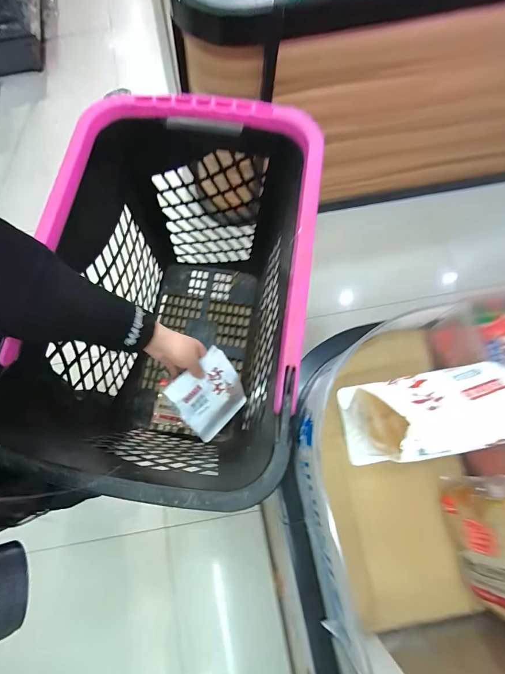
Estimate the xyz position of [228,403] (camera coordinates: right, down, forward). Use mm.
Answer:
(-56, 119, 596)

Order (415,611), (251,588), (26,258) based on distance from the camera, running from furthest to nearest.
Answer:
(251,588), (415,611), (26,258)

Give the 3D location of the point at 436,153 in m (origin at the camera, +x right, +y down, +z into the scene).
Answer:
(0.627, -0.658, 1.235)

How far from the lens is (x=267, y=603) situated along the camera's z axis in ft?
4.139

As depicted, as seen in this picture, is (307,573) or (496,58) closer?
(307,573)

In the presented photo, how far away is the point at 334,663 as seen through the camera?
1.156 feet

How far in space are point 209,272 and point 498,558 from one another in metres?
0.791

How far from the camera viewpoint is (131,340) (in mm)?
407

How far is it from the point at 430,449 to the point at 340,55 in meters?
0.910

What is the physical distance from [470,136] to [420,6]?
581mm

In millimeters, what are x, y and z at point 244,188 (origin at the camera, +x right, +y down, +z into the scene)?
(-26, -292, 630)

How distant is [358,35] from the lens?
0.749m

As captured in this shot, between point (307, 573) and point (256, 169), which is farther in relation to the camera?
point (256, 169)

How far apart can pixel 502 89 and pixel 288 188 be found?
0.872 metres

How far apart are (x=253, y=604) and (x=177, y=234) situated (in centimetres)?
137.7

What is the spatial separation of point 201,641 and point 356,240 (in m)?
1.733

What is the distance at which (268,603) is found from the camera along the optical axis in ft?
4.127

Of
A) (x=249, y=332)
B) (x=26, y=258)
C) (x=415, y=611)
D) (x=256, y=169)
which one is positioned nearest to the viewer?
(x=26, y=258)

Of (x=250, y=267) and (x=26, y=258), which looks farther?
(x=250, y=267)

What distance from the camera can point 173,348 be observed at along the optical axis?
45.4 cm

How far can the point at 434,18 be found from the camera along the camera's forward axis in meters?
0.762

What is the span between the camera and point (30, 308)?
320mm

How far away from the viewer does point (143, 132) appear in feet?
1.742
